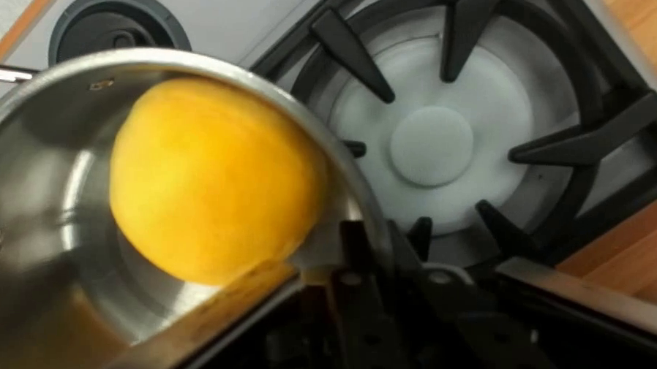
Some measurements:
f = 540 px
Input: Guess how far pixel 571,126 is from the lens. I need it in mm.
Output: Approximately 203 mm.
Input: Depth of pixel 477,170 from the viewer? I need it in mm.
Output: Roughly 209 mm from the viewpoint.
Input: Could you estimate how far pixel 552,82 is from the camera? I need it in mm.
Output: 199 mm.
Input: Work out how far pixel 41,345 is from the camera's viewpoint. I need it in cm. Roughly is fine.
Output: Pixel 41,345 sits about 17 cm away.
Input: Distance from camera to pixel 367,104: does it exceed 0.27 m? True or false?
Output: False
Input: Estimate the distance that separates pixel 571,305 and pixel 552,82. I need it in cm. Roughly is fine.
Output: roughly 10 cm
